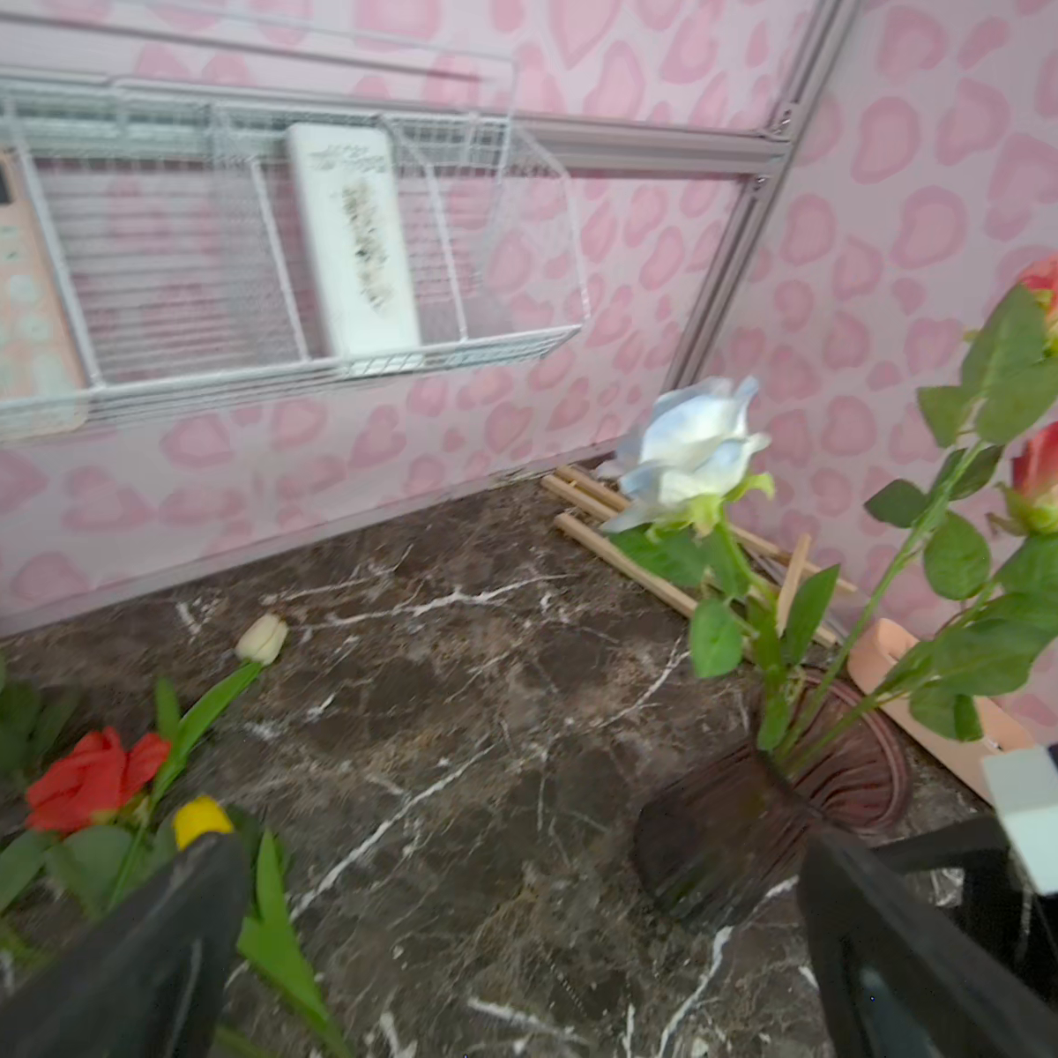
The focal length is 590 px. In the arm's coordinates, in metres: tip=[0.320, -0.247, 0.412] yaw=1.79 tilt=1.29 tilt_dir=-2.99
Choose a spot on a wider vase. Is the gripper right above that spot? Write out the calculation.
Wider vase: pixel (747, 823)
Spot straight below the gripper: below the picture
Gap right in the picture ≈ 0.207 m
Gap up in the picture ≈ 0.121 m
Picture right, in the arm's axes = (cos(yaw), sin(yaw)) = (cos(1.79), sin(1.79)) = (-0.217, 0.976)
Picture up, in the arm's axes = (-sin(yaw), cos(yaw)) = (-0.976, -0.217)
Move = gap right × picture right + gap up × picture up = 0.207 × (-0.217, 0.976) + 0.121 × (-0.976, -0.217) = (-0.163, 0.176) m
Goal = tip + move = (0.320, -0.247) + (-0.163, 0.176) = (0.157, -0.071) m
Distance to move = √((-0.163)² + 0.176²) = 0.240 m
Lined up (within 0.02 m)? 0.240 ≥ 0.02, so no
